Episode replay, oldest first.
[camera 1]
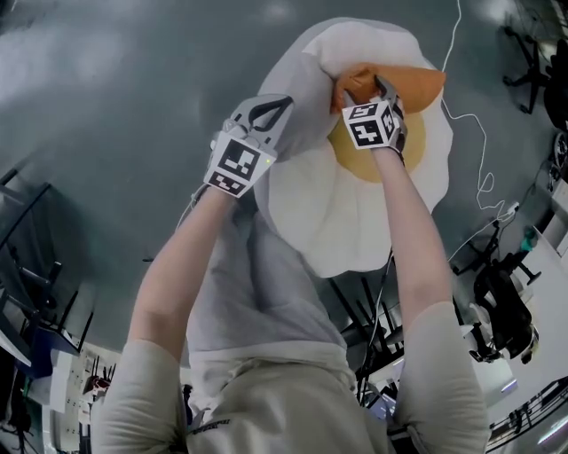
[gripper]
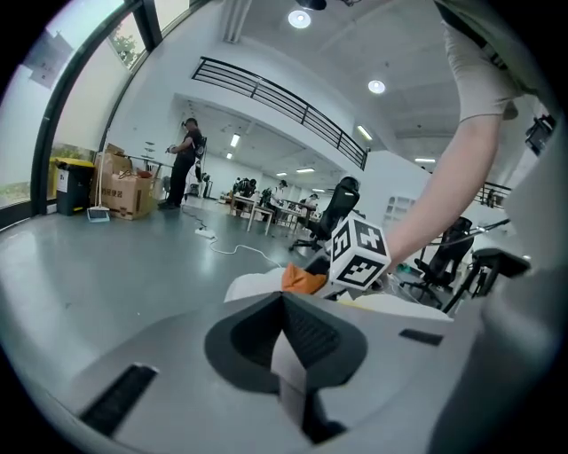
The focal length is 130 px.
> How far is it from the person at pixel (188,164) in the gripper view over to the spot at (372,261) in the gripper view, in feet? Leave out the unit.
9.3
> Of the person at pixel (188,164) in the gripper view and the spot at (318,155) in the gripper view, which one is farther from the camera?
spot at (318,155) in the gripper view
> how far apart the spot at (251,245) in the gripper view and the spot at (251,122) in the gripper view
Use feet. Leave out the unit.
10.3
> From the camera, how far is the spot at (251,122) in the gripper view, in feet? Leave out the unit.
9.1
